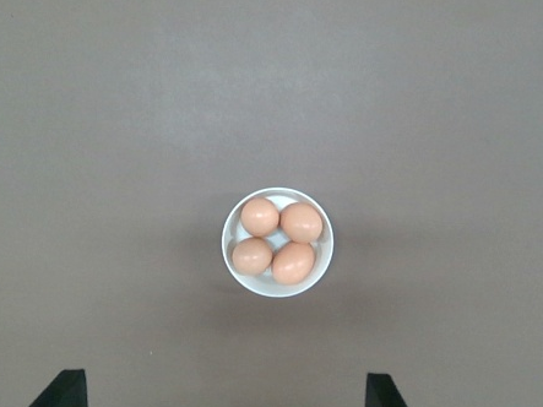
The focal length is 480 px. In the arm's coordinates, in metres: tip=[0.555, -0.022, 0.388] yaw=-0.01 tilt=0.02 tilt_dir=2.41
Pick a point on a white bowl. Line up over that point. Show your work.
White bowl: at (277, 242)
Spot straight below the gripper: (254, 234)
Gap right in the image ≈ 0.025 m
Gap up in the image ≈ -0.013 m
Image right, in the arm's axes = (cos(yaw), sin(yaw)) = (cos(-0.01), sin(-0.01)) = (1.000, -0.010)
Image up, in the arm's axes = (-sin(yaw), cos(yaw)) = (0.010, 1.000)
Move = gap right × image right + gap up × image up = 0.025 × (1.000, -0.010) + (-0.013) × (0.010, 1.000) = (0.025, -0.013) m
Target = tip + move = (0.555, -0.022) + (0.025, -0.013) = (0.580, -0.035) m
Distance to move = √(0.025² + (-0.013)²) = 0.028 m
Lined up before the move (within 0.02 m)? 0.028 ≥ 0.02, so no
